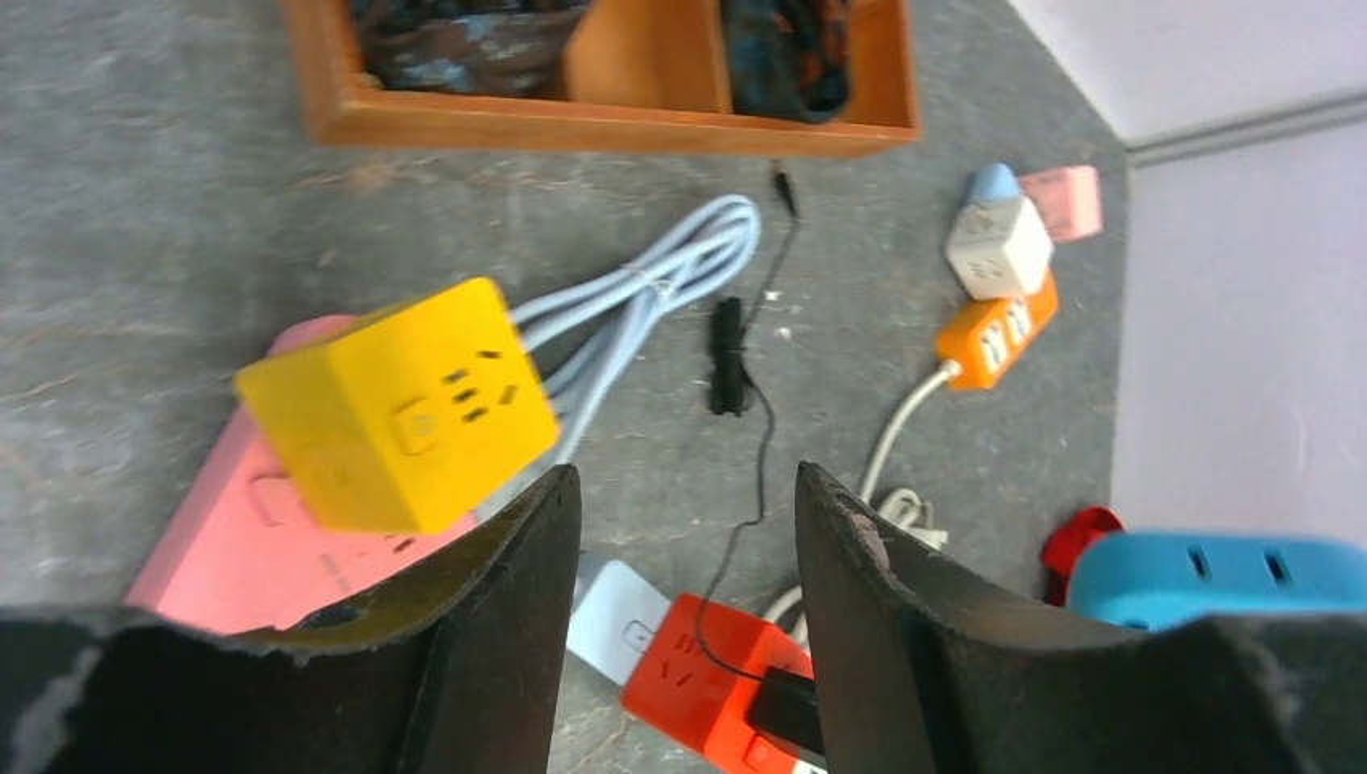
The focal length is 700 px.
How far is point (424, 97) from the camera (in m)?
0.23
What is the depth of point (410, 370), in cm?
19.0
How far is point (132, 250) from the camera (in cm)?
22.2
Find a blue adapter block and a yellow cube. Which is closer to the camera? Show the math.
Blue adapter block: pixel (1155, 579), depth ≈ 13.7 cm
Yellow cube: pixel (400, 411), depth ≈ 18.6 cm
Compare the depths: 13.7 < 18.6
Closer to the camera: blue adapter block
